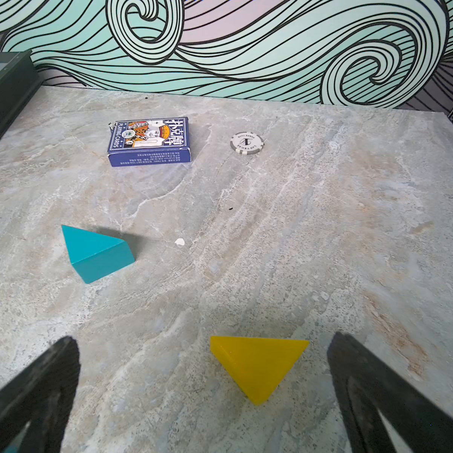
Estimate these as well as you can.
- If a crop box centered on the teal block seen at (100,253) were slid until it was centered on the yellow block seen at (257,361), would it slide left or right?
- right
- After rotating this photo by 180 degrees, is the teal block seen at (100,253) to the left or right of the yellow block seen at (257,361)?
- right
